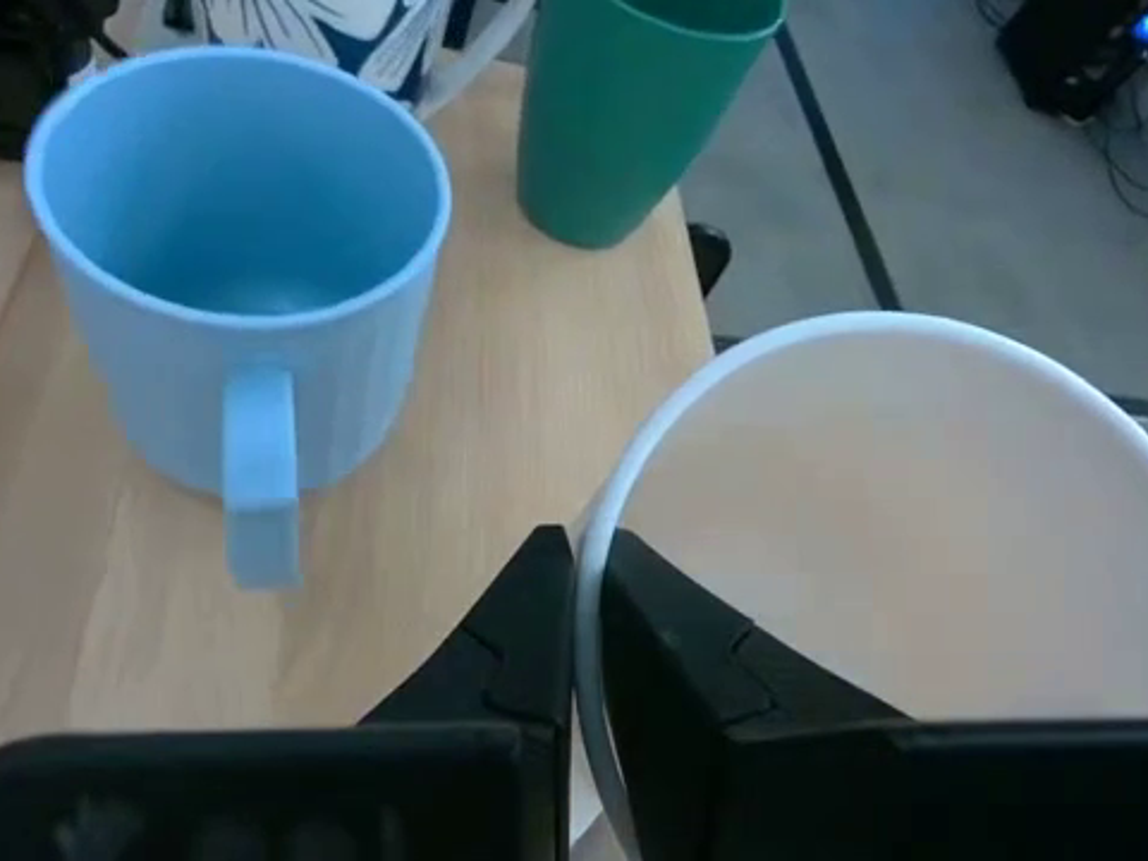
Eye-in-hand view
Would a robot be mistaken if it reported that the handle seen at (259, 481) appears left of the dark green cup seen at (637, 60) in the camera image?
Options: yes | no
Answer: no
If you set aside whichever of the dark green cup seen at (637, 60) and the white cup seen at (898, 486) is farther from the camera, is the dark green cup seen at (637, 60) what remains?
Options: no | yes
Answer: no
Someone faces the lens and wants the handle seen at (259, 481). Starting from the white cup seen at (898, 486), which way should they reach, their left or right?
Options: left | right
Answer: right
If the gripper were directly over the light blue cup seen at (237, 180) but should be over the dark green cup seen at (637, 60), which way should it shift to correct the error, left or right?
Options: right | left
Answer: right
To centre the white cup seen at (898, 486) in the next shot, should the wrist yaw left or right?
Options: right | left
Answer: right
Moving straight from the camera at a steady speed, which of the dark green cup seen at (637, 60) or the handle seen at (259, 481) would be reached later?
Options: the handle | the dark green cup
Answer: the dark green cup
